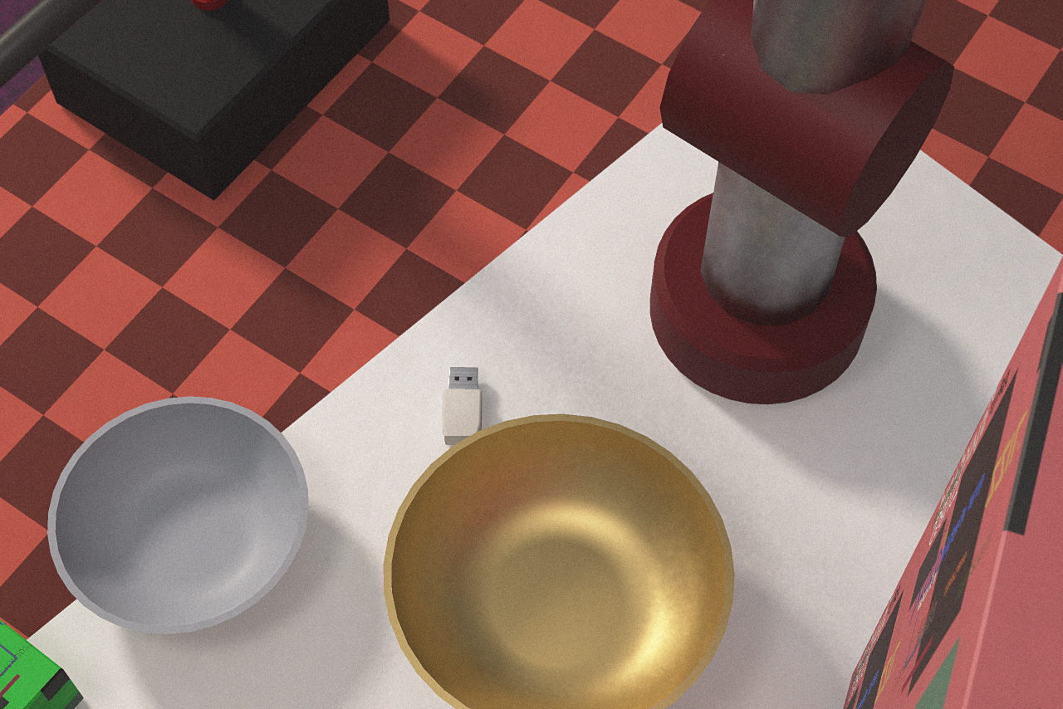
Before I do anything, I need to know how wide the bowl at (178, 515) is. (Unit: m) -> 0.099 meters.
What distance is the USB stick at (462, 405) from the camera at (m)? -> 0.687 meters.
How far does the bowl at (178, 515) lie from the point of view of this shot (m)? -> 0.669 meters.
